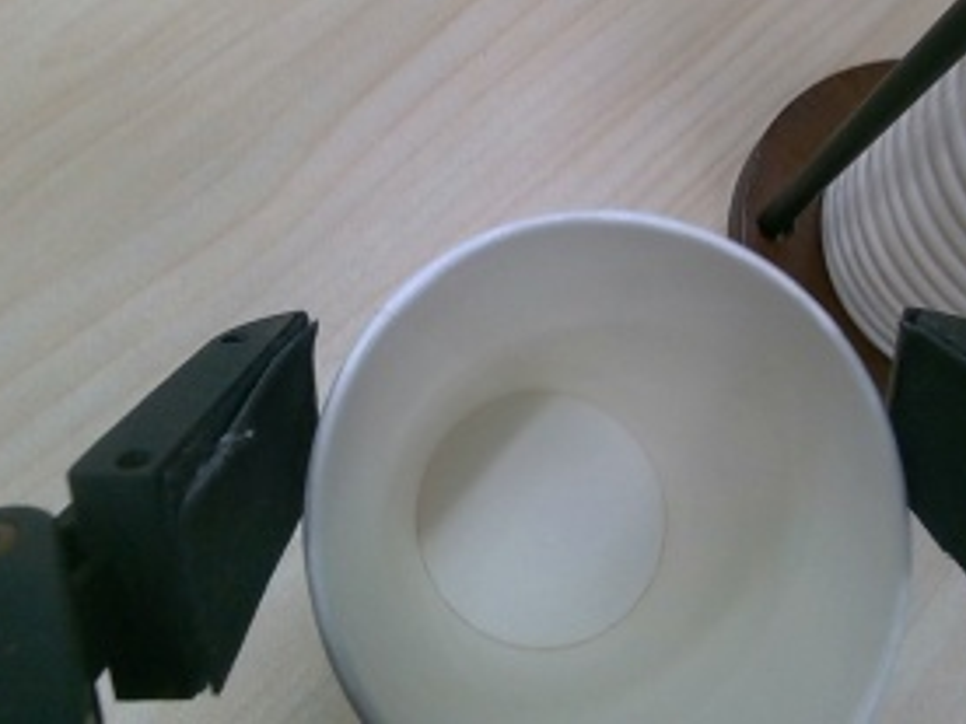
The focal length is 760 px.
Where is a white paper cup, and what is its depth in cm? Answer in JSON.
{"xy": [614, 431], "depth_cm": 13.0}
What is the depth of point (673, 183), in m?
0.192
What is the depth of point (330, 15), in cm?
19.5
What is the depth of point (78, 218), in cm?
17.3
